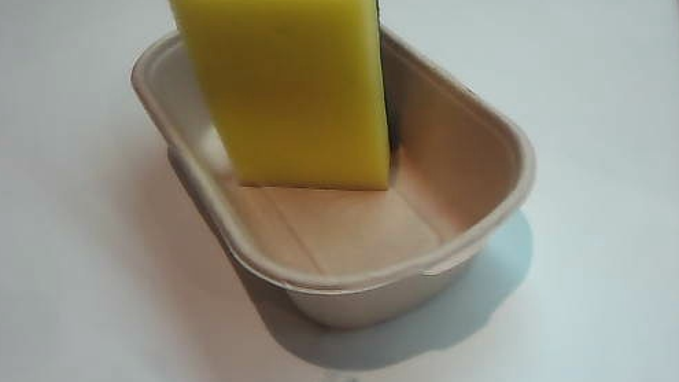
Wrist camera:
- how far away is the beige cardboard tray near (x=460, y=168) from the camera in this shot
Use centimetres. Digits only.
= 26.1
